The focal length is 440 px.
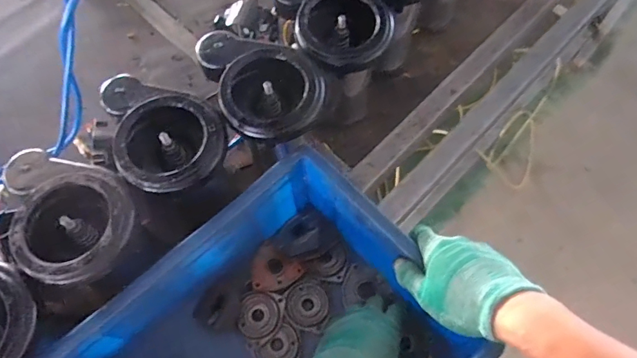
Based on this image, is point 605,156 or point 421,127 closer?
point 421,127

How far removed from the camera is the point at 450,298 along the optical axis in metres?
0.39

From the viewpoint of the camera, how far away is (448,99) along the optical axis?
0.70 metres

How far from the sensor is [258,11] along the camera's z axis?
0.67m

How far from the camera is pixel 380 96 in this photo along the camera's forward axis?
2.370 ft

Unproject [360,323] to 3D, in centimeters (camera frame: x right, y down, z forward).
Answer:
(4.4, 15.3, 46.2)

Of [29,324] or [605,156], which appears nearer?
[29,324]

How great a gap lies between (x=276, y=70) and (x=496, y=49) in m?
0.39

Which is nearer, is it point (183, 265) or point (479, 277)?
point (479, 277)

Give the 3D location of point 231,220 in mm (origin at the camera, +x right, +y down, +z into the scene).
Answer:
(-100, 48, 502)

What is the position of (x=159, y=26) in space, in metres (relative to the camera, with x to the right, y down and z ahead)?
(-0.276, -0.265, 0.757)

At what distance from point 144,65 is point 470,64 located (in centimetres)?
54.5

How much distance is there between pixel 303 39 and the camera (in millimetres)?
519

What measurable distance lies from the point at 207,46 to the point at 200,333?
35.1 centimetres

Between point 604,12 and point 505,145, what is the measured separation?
535 mm

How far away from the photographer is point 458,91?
0.70m

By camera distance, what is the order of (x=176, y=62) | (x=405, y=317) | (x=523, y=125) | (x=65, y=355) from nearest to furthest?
(x=65, y=355)
(x=405, y=317)
(x=176, y=62)
(x=523, y=125)

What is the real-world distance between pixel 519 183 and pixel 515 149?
114 mm

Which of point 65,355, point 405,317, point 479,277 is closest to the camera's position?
point 479,277

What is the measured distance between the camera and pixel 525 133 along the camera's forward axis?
141.8cm

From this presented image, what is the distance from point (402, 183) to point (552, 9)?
395mm

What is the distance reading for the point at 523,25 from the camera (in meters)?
0.71

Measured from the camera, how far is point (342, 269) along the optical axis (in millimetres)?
574
